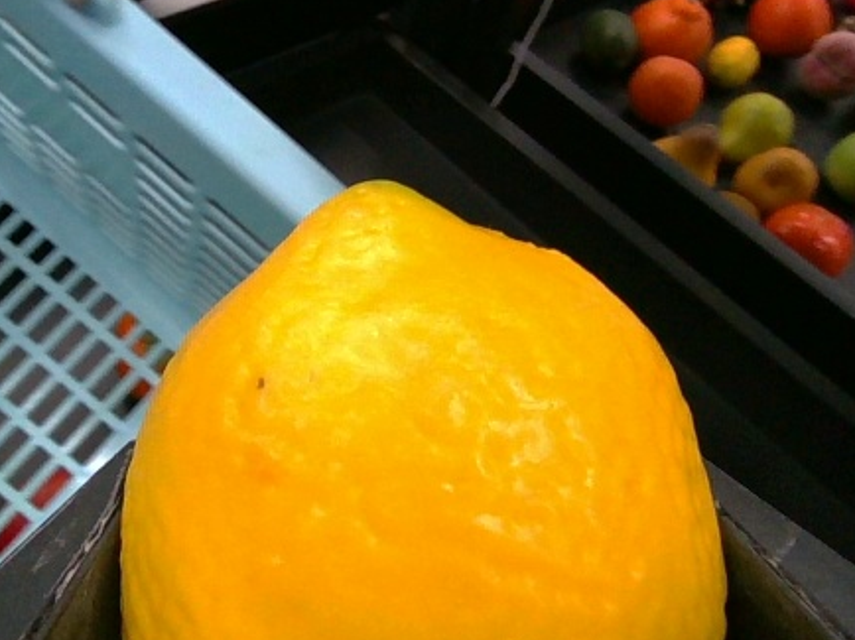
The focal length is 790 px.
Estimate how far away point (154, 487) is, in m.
0.072
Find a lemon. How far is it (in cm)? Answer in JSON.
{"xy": [735, 56], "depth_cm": 94.9}
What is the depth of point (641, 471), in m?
0.068
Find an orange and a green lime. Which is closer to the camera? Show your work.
Orange: at (420, 532), depth: about 6.2 cm
Green lime: at (607, 36), depth: about 92.3 cm
Comparison: 6.2 < 92.3
Closer: orange
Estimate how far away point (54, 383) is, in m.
0.382
